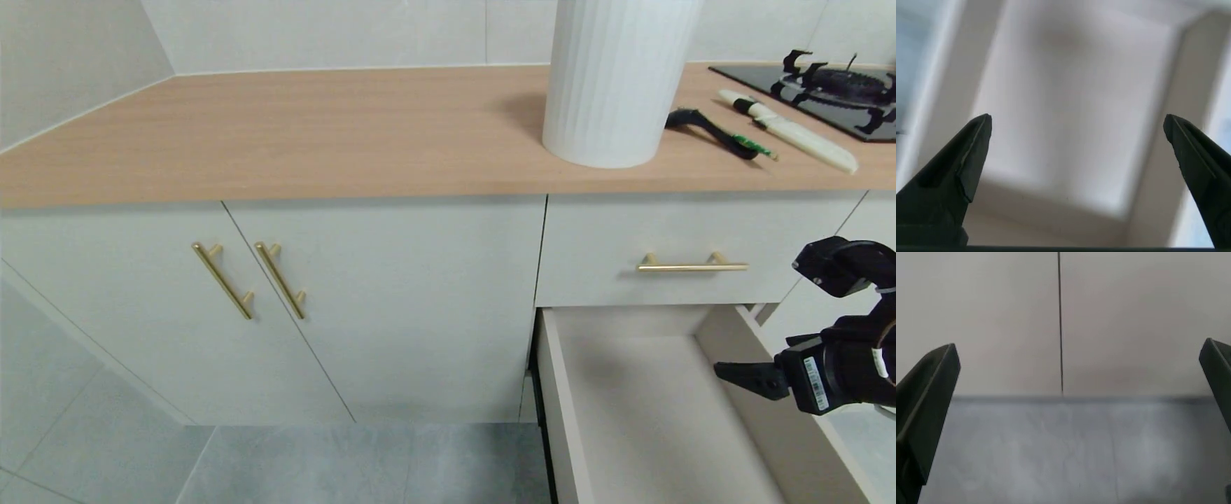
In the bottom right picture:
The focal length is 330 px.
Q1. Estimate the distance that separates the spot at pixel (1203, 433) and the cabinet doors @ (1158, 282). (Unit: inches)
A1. 18.2in

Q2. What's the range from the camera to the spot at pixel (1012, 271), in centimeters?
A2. 48.7cm

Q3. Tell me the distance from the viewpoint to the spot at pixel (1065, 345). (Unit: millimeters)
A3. 621mm

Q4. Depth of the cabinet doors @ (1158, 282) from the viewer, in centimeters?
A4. 51.2cm

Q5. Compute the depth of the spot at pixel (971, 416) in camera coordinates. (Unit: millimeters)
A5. 831mm

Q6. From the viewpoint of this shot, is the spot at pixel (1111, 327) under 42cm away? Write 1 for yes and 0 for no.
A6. 0

